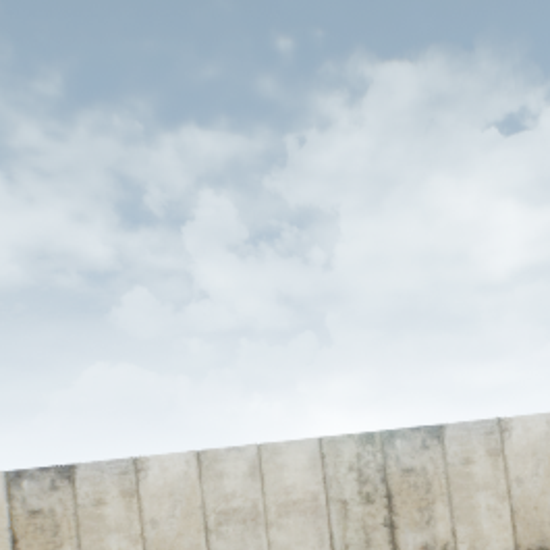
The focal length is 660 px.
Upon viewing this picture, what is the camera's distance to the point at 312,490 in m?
12.6

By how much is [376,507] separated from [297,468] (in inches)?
69.3

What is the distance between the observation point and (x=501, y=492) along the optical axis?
40.4 feet

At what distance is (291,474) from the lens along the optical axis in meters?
12.7

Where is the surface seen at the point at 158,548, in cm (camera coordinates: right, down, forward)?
(-228, 537, 1247)

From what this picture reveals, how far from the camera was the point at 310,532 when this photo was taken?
1236cm

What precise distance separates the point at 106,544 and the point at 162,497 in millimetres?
1400

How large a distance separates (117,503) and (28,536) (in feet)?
5.88

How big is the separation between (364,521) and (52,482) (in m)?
6.13

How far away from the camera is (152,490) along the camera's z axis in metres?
12.8

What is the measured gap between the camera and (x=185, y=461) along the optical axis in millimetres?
12925

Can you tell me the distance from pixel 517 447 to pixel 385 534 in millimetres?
3230

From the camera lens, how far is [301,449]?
1284cm

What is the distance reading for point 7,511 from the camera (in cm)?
1288

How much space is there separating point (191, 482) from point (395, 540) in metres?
4.19

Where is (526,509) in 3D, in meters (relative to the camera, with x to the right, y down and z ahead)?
(5.02, 4.69, 12.18)

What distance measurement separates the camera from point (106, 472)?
13.0 metres

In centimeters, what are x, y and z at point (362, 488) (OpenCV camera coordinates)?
(171, 427, 1253)
